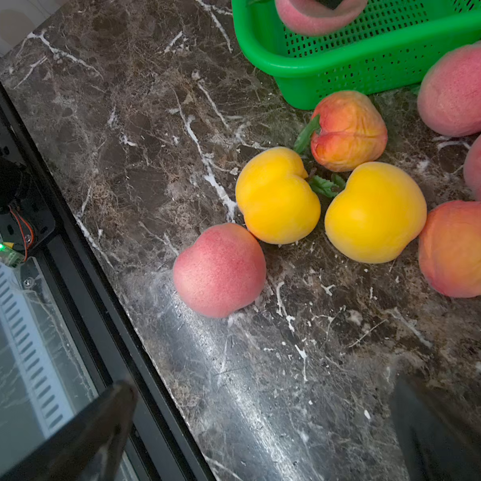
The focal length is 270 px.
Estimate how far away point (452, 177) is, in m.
0.275
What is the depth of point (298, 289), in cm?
27.6
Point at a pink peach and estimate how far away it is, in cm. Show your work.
Location: (220, 271)
Opposite edges: (186, 304), (256, 241)
Span in the image = √((256 - 186)² + (304 - 241)²) = 94 px
True span ≈ 7.9 cm
Distance from the camera = focal length × true span / span in the image = 270 × 7.9 / 94 = 22.7 cm
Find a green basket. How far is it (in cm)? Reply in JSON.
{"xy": [378, 55], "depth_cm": 21.8}
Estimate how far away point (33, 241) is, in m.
0.330
